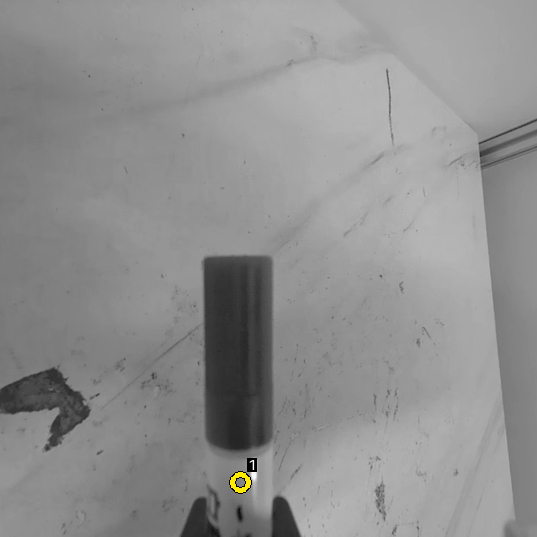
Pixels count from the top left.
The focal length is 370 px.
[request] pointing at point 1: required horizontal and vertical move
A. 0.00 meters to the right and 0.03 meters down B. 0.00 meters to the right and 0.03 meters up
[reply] B
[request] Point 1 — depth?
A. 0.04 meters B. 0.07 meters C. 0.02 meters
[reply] B
